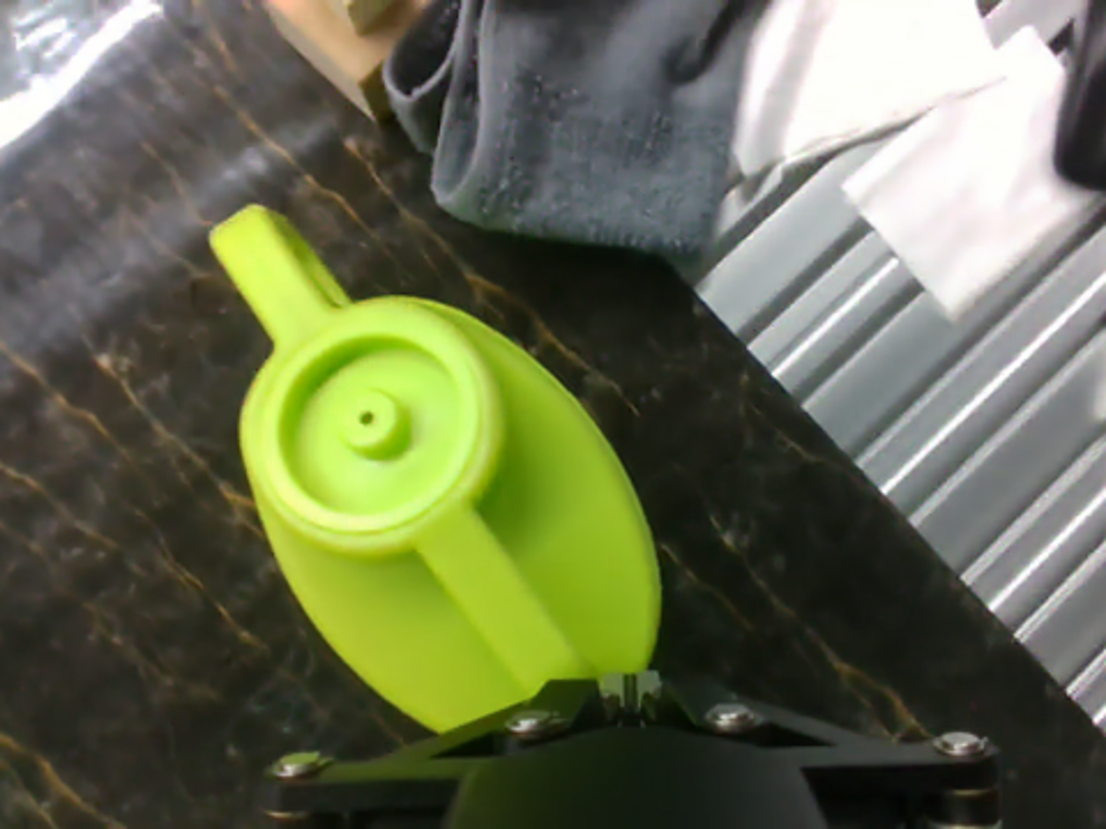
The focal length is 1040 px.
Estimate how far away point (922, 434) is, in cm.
51.7
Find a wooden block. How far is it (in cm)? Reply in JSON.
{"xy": [344, 54], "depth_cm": 42.3}
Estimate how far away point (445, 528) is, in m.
0.311
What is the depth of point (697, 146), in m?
0.477
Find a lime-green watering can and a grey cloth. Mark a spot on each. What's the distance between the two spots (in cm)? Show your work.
Lime-green watering can: at (450, 510), depth ~ 31.2 cm
Grey cloth: at (563, 95), depth ~ 44.7 cm
Gap in the image plane ~ 16.6 cm
Depth gap = 44.7 - 31.2 = 13.5 cm
Straight-line distance = sqrt(gap in the image plane**2 + depth gap**2) = sqrt(16.6**2 + 13.5**2) = 21.4 cm
